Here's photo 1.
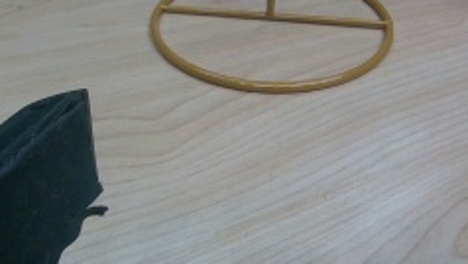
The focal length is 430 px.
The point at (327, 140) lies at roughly 7.9 inches from the camera.
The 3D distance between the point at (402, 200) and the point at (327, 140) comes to 1.7 inches.
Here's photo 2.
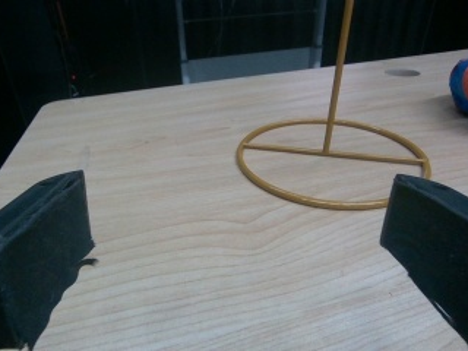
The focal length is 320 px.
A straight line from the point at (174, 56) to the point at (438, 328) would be 67.1 inches long.
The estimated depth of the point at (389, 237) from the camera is 3.8 inches.
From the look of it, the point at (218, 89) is 19.1 inches from the camera.
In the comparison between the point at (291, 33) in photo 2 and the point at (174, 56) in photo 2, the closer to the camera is the point at (174, 56) in photo 2.
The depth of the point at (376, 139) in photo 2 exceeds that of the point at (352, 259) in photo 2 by 5.2 inches.
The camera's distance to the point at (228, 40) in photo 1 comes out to 10.5 inches.
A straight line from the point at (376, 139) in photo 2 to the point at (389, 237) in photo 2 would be 9.8 inches long.
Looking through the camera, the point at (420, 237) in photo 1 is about 6.4 inches away.
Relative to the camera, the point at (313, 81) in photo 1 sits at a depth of 9.1 inches.
